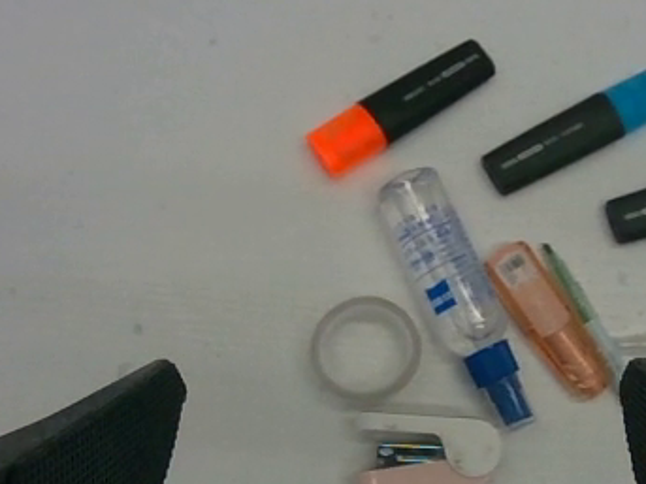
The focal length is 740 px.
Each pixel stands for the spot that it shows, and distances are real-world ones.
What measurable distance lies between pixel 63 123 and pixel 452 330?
22.1cm

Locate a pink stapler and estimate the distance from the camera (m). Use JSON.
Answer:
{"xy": [422, 462], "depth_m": 0.316}

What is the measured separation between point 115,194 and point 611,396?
263 millimetres

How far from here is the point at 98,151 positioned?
388 millimetres

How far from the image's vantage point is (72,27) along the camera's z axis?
40.7 cm

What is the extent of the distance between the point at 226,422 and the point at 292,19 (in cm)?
21.2

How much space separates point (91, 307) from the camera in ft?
1.198

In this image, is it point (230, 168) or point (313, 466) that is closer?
point (313, 466)

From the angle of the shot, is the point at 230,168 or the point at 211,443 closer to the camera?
the point at 211,443

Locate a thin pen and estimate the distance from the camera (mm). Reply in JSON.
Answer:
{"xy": [579, 298], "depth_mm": 350}

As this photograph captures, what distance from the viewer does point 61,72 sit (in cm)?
40.1

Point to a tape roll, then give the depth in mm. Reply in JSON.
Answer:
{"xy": [366, 349], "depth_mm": 345}

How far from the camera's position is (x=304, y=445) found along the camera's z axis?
342 millimetres

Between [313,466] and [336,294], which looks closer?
[313,466]

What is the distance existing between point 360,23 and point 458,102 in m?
0.068

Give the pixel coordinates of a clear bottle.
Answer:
(449, 289)

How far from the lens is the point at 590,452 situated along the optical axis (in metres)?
0.334

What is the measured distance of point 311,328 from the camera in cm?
35.7

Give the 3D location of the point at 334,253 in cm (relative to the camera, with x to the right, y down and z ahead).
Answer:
(0.6, 0.6, 36.7)

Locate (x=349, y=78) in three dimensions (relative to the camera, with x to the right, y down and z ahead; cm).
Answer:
(1.5, -8.5, 39.4)

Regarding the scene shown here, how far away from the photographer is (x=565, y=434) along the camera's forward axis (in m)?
0.337
